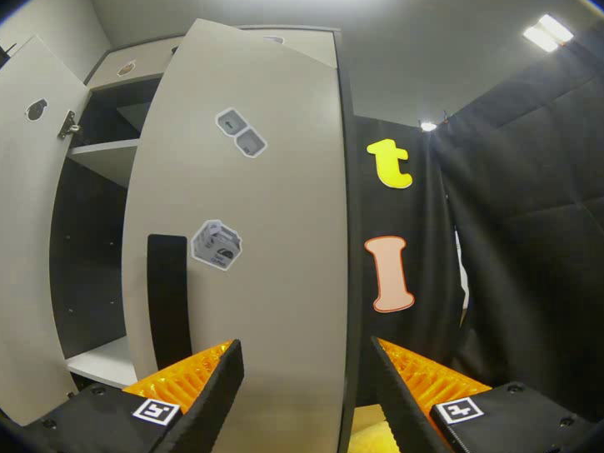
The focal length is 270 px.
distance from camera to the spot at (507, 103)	635 mm
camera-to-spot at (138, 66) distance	401 mm
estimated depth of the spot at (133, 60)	407 mm
